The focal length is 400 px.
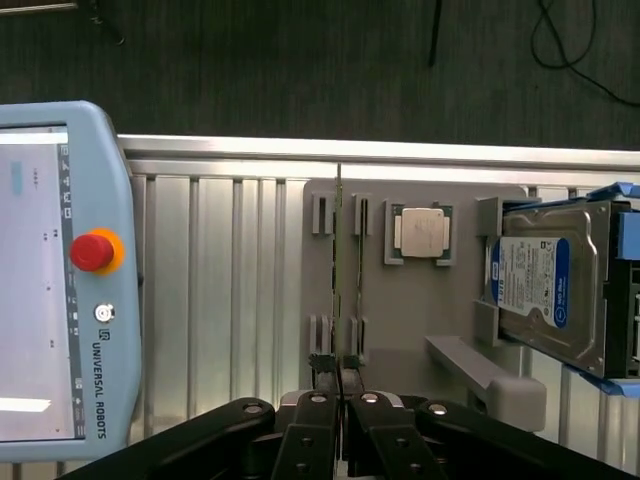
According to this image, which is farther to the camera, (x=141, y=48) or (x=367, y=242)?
(x=141, y=48)

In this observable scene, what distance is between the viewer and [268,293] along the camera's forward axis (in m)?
0.37

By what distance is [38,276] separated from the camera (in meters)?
0.32

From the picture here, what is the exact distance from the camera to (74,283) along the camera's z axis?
1.056 ft

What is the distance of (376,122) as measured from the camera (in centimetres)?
121.0

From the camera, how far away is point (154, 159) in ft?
1.20

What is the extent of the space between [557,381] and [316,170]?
12.22 inches

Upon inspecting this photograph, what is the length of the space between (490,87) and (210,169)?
116.3 cm

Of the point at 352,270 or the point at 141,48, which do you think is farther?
the point at 141,48

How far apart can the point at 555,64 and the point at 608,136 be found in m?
0.29

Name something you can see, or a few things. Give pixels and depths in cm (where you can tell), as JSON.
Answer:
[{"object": "flat grey plastic fixture tray", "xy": [420, 331], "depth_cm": 36.4}, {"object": "blue label", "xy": [545, 285], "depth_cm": 27.1}, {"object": "red button", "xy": [92, 253], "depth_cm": 29.6}, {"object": "ram", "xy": [339, 251]}, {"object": "slatted aluminium table", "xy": [221, 260], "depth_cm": 36.4}]

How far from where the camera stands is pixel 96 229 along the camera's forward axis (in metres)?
0.31

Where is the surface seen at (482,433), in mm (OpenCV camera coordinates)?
(37, 43, 89)

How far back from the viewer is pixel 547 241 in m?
0.27

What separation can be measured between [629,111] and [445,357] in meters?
1.41

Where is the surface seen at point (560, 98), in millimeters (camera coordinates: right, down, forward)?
(774, -469, 1249)

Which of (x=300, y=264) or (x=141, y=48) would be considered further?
(x=141, y=48)

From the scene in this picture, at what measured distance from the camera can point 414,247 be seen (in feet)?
1.14
